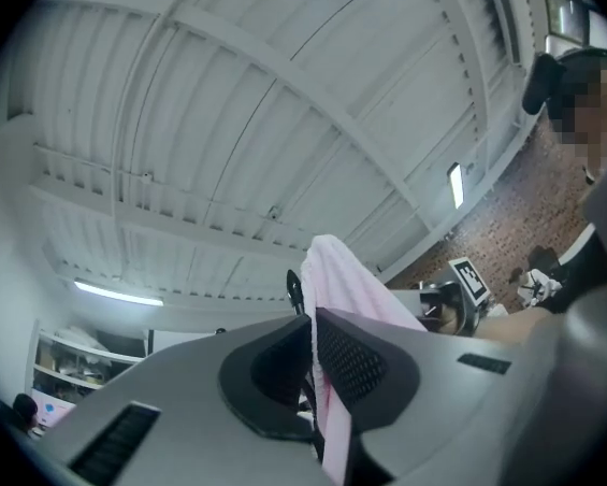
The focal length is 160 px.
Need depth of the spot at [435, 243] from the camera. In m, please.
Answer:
about 2.596 metres
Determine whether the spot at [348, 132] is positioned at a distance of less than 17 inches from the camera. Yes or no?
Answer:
no
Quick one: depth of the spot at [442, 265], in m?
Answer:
about 2.427 metres
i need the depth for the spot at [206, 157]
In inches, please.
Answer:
about 40.0 inches
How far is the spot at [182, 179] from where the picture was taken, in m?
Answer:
about 1.063 metres
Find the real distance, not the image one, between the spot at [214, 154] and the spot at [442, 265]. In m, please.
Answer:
about 3.707 metres
